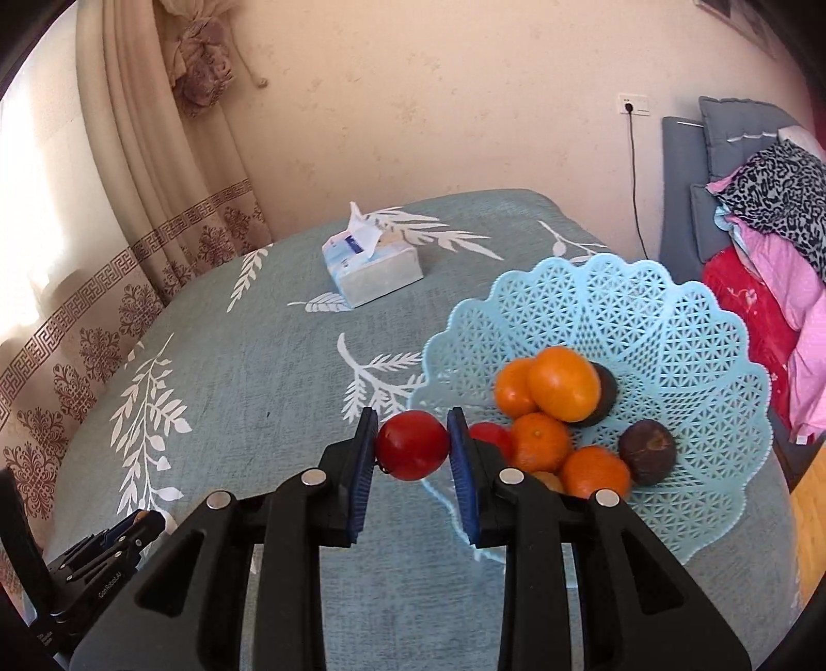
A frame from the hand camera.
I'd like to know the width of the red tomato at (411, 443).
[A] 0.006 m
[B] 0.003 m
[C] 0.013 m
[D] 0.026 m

D

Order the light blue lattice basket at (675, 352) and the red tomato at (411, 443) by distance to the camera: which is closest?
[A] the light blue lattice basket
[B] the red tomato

B

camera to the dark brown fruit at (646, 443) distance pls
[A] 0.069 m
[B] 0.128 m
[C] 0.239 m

B

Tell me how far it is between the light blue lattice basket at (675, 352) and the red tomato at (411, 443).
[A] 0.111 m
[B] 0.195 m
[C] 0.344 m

B

